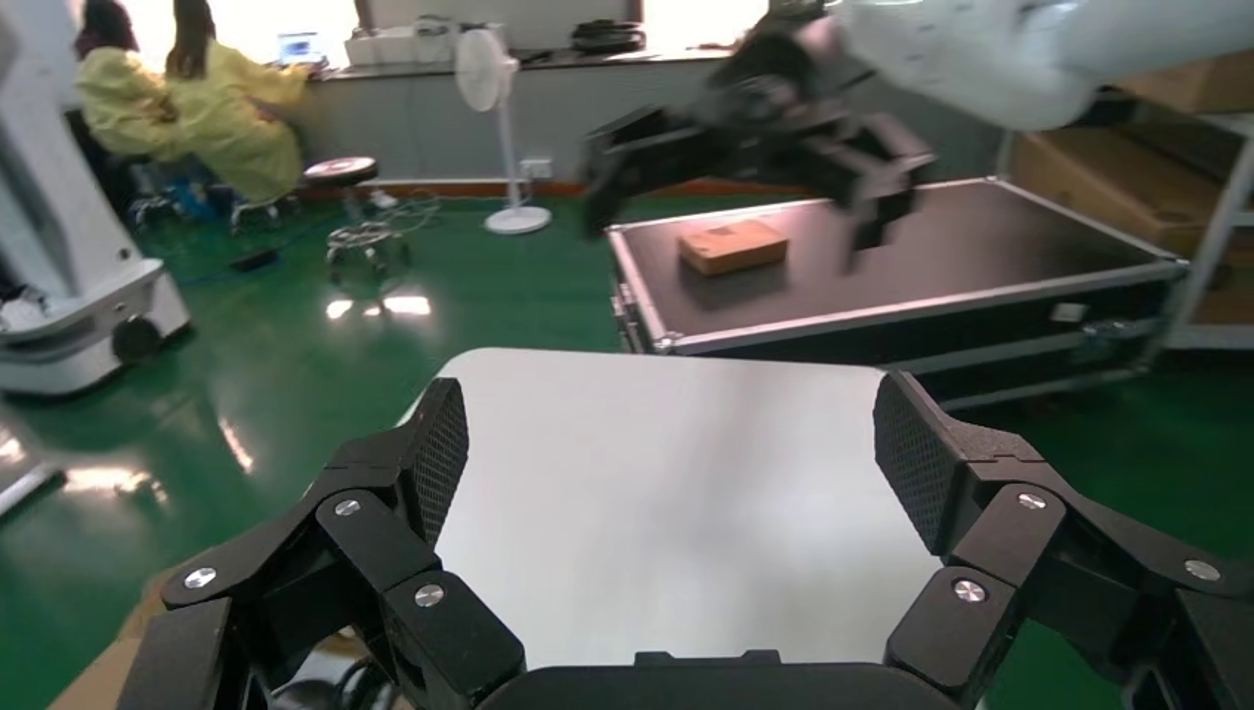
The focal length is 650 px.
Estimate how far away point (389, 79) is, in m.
3.102
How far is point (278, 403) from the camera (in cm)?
196.2
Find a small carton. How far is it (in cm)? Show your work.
Pixel: (732, 246)
Opposite edges: (683, 259), (784, 236)
Apparent span = √((784 - 683)² + (259 - 236)²) = 104 px
True span ≈ 26.0 cm
Depth = focal length × true span / apparent span = 650 × 26.0 / 104 = 162.5 cm
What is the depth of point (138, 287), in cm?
215.4
